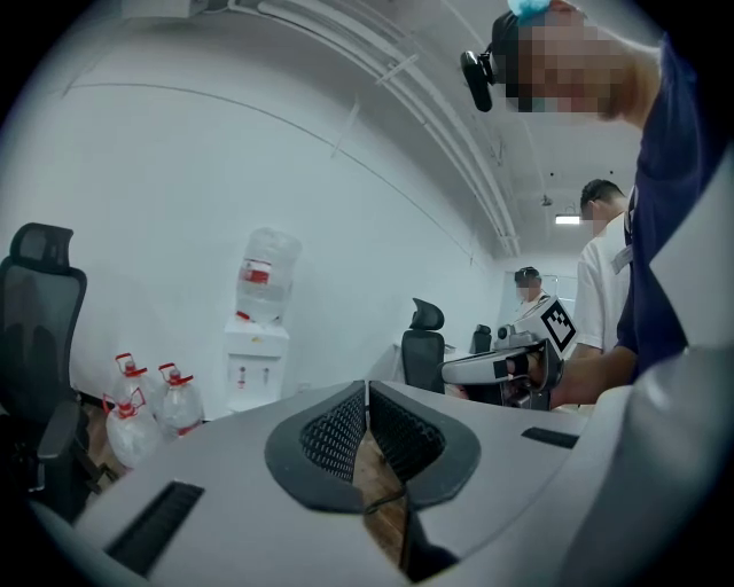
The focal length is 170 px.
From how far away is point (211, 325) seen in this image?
0.784 meters

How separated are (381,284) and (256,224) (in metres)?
1.080

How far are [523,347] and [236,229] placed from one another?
1.244 m

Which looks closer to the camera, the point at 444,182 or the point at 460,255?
the point at 444,182

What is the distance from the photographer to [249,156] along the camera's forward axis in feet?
2.592

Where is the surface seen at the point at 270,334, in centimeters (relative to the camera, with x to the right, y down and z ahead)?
(-45.5, 18.7, 73.9)

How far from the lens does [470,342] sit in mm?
3114

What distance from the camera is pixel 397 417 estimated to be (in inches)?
3.02

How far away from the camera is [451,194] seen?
2.273 meters

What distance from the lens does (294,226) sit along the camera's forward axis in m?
1.042

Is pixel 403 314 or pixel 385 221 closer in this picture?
pixel 385 221

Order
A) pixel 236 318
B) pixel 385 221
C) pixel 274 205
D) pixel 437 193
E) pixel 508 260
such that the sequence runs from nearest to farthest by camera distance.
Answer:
pixel 236 318, pixel 274 205, pixel 385 221, pixel 437 193, pixel 508 260

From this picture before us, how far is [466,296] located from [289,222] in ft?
9.272

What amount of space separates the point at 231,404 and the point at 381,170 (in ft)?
6.747

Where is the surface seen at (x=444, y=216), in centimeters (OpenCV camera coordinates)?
(106.9, -108.8, 215.4)

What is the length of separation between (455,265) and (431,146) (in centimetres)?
179.7

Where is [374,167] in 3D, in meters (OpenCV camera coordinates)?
(0.068, -1.167, 1.380)

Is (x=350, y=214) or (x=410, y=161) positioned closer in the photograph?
(x=350, y=214)

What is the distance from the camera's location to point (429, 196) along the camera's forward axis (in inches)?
75.64

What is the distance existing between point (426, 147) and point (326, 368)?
285.6 centimetres

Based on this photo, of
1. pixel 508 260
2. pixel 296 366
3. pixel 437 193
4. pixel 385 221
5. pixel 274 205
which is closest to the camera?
pixel 274 205

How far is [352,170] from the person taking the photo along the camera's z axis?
1.250 metres

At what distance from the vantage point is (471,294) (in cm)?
288.9
